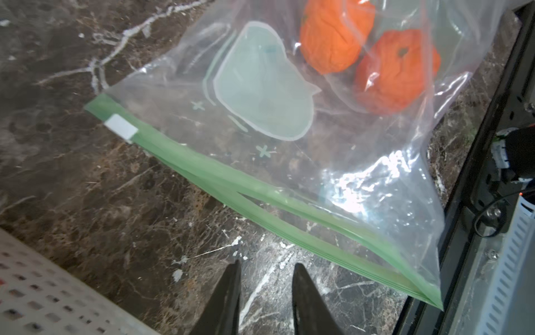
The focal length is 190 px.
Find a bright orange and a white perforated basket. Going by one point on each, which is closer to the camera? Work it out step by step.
Bright orange: at (331, 43), depth ≈ 17.9 cm
White perforated basket: at (47, 303), depth ≈ 10.9 cm
Comparison: 10.9 < 17.9
Closer to the camera: white perforated basket
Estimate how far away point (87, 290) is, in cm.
14.5
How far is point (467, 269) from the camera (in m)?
0.23
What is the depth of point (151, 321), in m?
0.16
